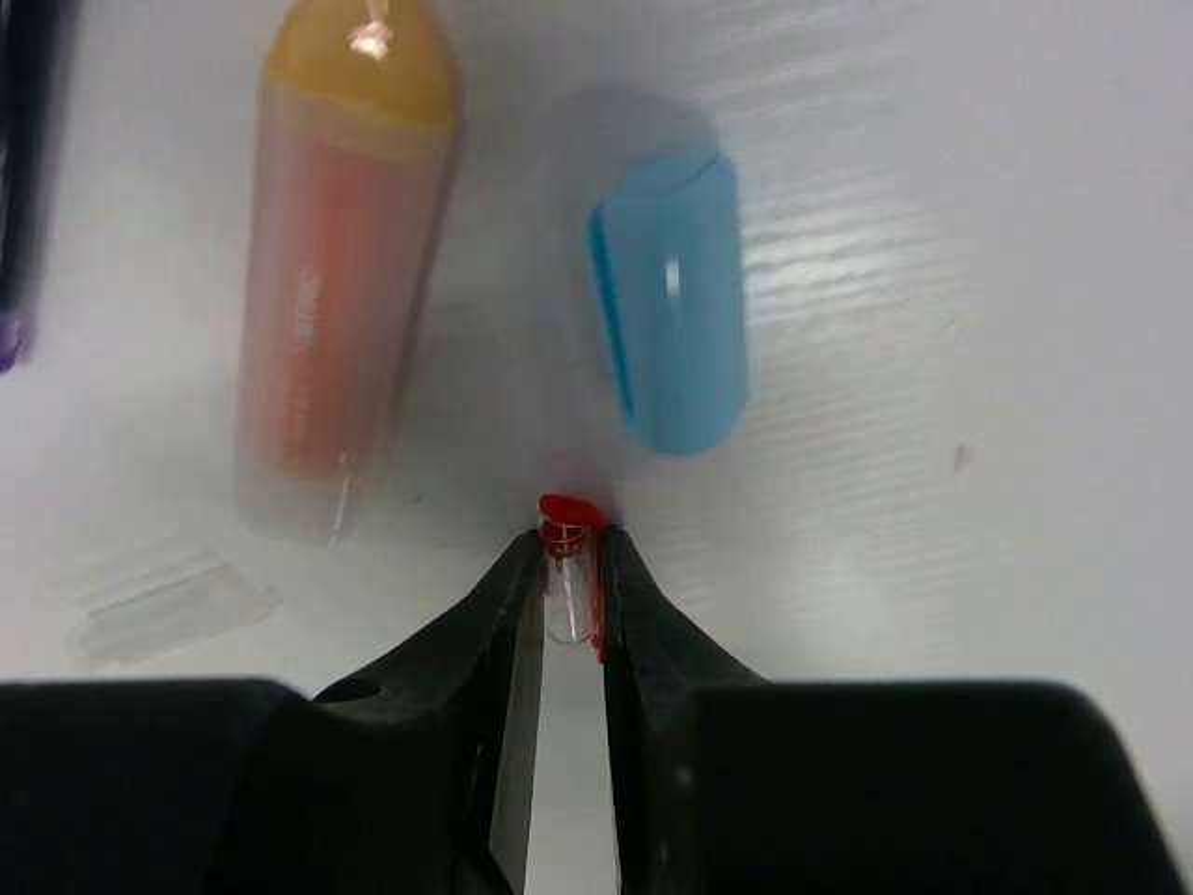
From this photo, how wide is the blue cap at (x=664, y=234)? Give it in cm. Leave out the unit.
2.0

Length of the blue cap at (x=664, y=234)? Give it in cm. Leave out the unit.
4.1

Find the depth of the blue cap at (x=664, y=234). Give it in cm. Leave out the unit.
9.4

